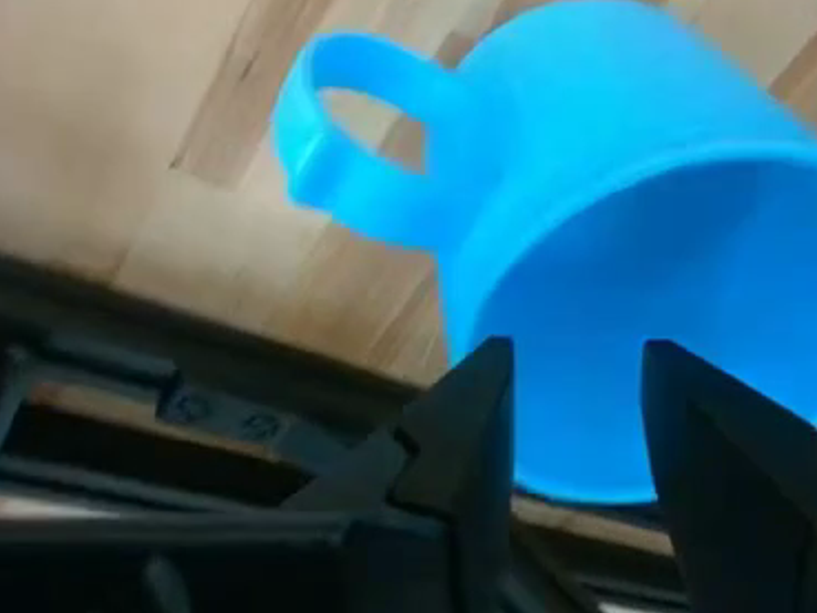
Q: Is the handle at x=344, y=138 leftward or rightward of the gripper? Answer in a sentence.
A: To bring the tool in line with the handle at x=344, y=138, nudge it left.
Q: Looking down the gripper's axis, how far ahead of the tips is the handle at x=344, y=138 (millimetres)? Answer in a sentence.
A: The axial distance from the jaws to the handle at x=344, y=138 is 15 millimetres.
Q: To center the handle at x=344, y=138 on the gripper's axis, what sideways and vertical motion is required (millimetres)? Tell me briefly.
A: It's 37 millimetres to the left and 32 millimetres up.
